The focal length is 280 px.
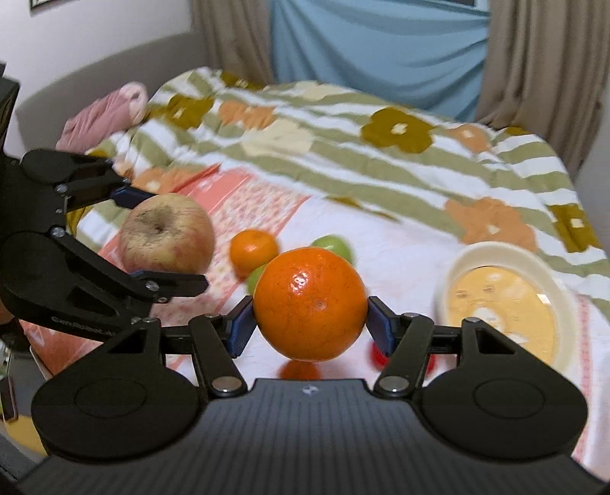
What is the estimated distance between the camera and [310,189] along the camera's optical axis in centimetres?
75.5

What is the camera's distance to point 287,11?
1171mm

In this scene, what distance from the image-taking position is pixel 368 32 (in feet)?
3.702

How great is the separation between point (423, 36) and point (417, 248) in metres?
1.272

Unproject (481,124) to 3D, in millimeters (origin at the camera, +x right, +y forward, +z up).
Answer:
(789, 1049, 514)

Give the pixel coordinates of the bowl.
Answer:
(564, 304)

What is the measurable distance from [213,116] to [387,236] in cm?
88.3

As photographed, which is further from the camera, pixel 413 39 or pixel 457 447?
pixel 413 39

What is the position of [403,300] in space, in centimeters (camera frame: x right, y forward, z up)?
(10.3, 29.1, -6.8)

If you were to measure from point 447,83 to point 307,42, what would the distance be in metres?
0.765

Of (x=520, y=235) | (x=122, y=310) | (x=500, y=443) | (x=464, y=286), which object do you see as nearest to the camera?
(x=500, y=443)

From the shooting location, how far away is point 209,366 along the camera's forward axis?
66 millimetres

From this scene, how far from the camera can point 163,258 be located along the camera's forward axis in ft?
0.510

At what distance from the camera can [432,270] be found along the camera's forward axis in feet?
1.042

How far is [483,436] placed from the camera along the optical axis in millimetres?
35

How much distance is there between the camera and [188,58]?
1199 millimetres

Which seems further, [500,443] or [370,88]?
[370,88]

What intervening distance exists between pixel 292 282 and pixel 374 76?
147.9 centimetres
